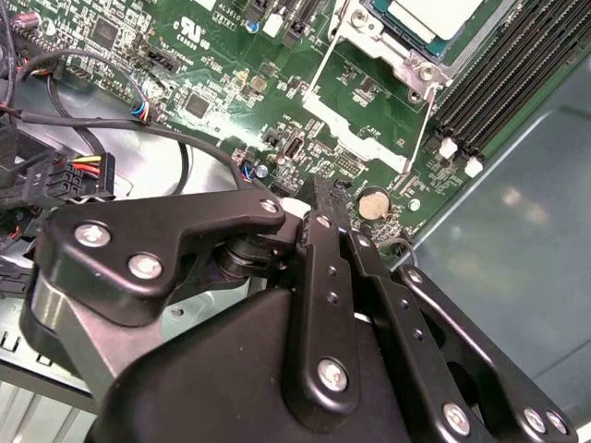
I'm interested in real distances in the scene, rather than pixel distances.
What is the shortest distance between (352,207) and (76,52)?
0.178 meters

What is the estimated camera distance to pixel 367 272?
0.361 ft

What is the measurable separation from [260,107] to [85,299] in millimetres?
166

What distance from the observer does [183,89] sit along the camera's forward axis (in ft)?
0.675

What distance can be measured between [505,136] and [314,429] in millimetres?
214

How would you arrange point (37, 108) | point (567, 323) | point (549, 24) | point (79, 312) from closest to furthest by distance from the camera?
1. point (79, 312)
2. point (567, 323)
3. point (549, 24)
4. point (37, 108)

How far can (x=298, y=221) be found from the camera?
0.128m

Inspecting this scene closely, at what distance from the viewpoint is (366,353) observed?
8.2cm

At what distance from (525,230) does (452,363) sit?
0.106m

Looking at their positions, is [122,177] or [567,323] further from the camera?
[122,177]

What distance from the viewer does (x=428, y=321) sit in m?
0.108

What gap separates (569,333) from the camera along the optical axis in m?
0.135

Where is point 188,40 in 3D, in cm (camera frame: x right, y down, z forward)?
(-5.6, -9.6, 19.4)

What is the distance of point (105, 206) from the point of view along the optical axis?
0.077 metres

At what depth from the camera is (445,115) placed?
8.16 inches

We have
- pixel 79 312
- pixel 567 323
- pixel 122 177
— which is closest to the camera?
pixel 79 312

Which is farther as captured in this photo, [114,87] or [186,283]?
[114,87]

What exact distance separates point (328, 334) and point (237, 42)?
0.173m

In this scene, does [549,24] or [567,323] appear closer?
[567,323]

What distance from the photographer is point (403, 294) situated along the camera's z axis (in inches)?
3.89

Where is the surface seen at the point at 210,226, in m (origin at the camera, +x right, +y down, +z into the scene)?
(-0.021, 0.002, 0.091)

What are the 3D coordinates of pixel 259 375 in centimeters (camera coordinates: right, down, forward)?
(-0.6, 2.7, 6.4)
